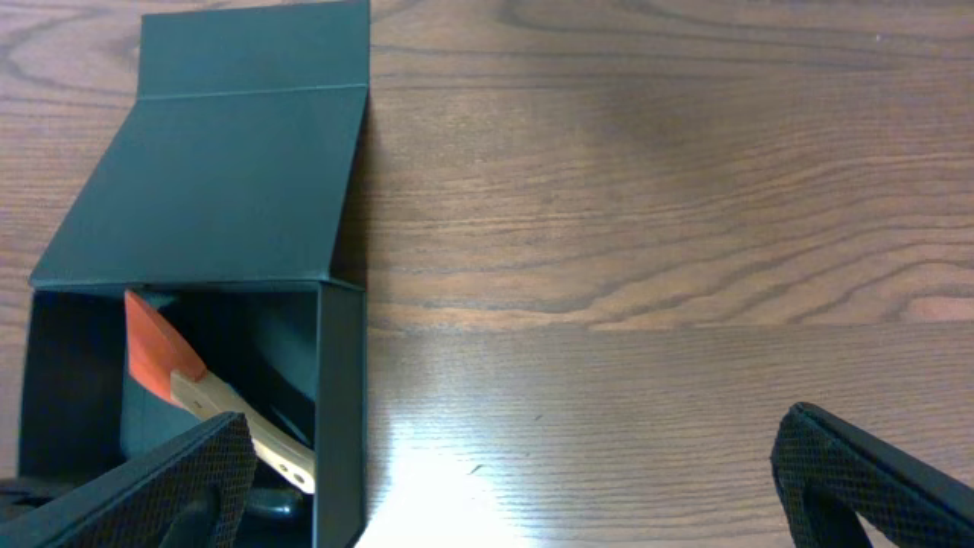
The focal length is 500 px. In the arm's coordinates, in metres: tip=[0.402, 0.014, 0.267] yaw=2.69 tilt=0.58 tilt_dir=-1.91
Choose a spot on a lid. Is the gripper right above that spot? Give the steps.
Lid: pixel (207, 206)
Going straight down, the gripper lands at: (509, 373)
Error right in the picture ≈ -0.210 m
Error up in the picture ≈ 0.115 m
Picture right, in the arm's axes = (cos(yaw), sin(yaw)) = (cos(2.69), sin(2.69)) = (-0.900, 0.436)
Picture up, in the arm's axes = (-sin(yaw), cos(yaw)) = (-0.436, -0.900)
Move = error right × picture right + error up × picture up = -0.210 × (-0.900, 0.436) + 0.115 × (-0.436, -0.900) = (0.139, -0.195) m
Goal = tip + move = (0.402, 0.014) + (0.139, -0.195) = (0.541, -0.181) m
Length of the move = √(0.139² + (-0.195)²) = 0.239 m
Lined up (within 0.02 m)? 0.239 ≥ 0.02, so no
